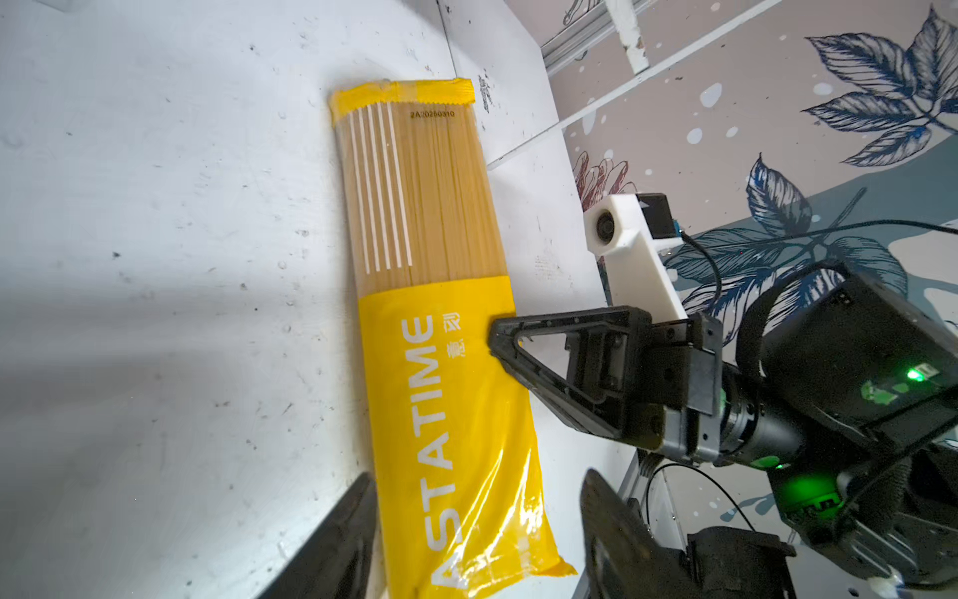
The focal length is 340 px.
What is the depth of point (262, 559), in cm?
13.0
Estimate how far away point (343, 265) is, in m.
0.19
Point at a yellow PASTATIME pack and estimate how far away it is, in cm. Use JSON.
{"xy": [467, 535], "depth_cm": 15.2}
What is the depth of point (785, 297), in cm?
51.4
